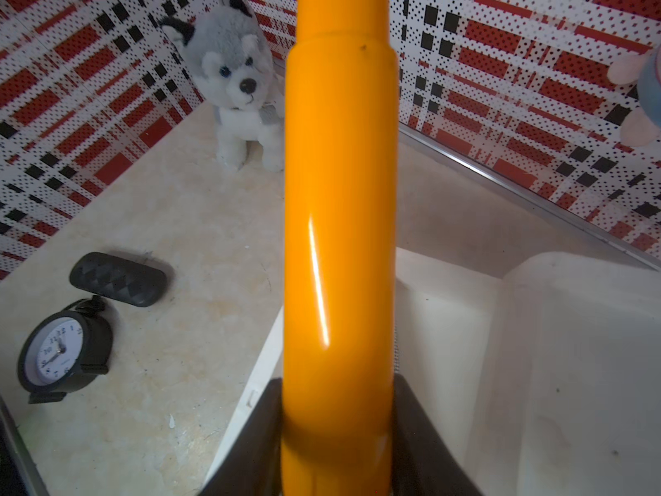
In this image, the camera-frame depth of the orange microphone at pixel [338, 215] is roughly 8 cm.
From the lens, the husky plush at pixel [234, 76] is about 38 cm away.
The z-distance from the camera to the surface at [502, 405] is 14 cm.
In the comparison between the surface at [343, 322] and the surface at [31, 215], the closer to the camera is the surface at [343, 322].
